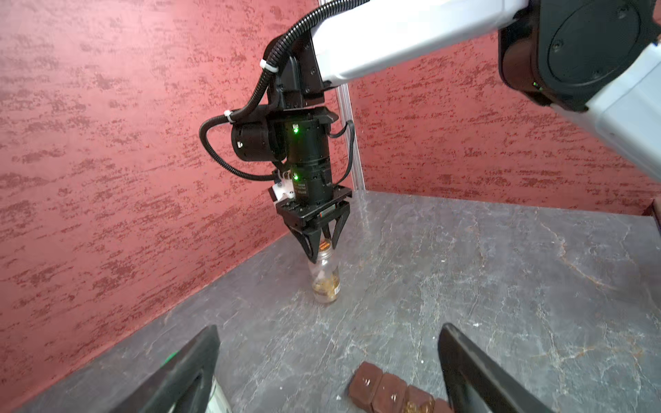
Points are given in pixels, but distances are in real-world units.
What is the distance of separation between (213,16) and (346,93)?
45.4cm

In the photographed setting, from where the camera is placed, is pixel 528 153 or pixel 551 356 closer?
pixel 551 356

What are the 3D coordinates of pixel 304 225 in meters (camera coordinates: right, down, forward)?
(-0.030, 0.025, 0.304)

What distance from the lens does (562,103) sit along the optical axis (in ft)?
0.63

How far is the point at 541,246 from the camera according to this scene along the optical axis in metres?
0.42

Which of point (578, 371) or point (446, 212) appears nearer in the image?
point (578, 371)

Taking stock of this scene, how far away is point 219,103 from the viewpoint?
1.853 ft

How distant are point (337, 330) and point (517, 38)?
40.1 centimetres

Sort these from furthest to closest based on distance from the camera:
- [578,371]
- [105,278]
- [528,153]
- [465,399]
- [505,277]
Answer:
[528,153] > [105,278] > [505,277] > [578,371] > [465,399]

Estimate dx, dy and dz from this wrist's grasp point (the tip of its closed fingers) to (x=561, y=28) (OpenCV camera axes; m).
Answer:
(0.168, -0.169, 0.073)

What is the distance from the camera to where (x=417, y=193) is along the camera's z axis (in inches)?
32.09

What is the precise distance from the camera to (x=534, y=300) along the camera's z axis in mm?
336

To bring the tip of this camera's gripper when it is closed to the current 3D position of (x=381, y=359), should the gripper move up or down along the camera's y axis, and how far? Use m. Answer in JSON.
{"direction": "down", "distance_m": 0.143}

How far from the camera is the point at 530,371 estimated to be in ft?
0.86

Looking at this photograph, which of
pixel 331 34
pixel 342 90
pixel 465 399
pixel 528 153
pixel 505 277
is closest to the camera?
pixel 465 399

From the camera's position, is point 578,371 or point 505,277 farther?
point 505,277

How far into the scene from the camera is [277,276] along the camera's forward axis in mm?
532

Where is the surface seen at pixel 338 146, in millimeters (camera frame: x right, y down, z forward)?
(42, -208, 885)

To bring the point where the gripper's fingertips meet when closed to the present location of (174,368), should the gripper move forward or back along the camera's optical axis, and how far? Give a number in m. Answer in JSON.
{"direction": "back", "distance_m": 0.023}

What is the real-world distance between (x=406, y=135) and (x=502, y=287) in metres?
0.52

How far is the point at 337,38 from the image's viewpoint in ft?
0.76

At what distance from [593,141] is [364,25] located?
58.6cm

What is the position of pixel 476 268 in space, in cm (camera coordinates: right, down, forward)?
(26.5, 10.6, 41.4)

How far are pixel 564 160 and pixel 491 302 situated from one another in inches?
16.33

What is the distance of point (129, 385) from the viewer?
368 mm

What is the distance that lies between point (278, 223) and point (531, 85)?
637 millimetres

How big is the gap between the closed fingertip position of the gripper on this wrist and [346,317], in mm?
318
